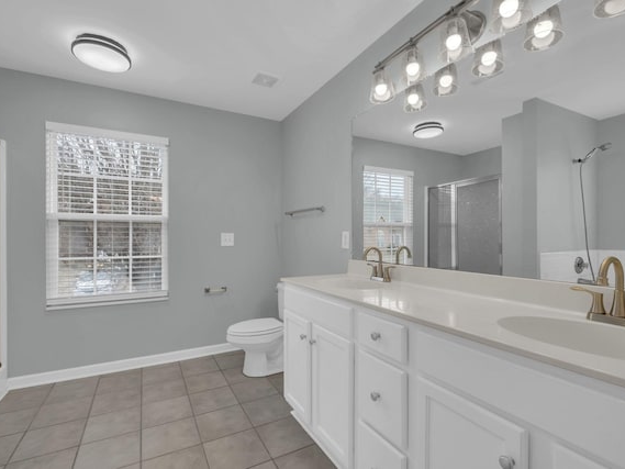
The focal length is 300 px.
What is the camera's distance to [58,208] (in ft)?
7.88

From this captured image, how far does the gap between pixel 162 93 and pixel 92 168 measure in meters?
0.90

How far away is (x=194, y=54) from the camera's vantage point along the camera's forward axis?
2136 millimetres

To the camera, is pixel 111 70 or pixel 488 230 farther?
pixel 111 70

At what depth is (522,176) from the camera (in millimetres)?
1318

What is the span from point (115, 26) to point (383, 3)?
165 centimetres

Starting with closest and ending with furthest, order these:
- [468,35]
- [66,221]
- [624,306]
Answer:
[624,306] < [468,35] < [66,221]

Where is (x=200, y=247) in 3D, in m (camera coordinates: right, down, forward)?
(-1.12, 0.13, 2.94)

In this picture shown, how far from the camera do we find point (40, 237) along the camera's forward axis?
91.2 inches

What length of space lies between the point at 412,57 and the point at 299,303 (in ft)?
5.04

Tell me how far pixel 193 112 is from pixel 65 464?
2787 mm

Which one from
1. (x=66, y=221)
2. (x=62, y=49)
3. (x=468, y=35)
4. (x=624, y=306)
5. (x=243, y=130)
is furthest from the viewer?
(x=243, y=130)

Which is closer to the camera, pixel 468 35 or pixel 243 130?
pixel 468 35

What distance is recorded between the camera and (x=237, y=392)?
2239 millimetres

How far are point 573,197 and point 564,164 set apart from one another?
13 cm

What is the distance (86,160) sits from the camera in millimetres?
2490

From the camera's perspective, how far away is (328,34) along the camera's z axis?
1.94 metres

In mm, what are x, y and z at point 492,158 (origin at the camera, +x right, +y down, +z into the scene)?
(857, -362, 1447)

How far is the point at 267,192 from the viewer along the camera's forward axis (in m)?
3.29

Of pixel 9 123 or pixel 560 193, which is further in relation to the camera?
pixel 9 123

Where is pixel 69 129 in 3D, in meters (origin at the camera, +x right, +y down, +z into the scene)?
(-2.03, -0.88, 2.42)

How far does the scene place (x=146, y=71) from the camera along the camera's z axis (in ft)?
7.65

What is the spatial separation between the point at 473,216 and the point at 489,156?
0.30 meters
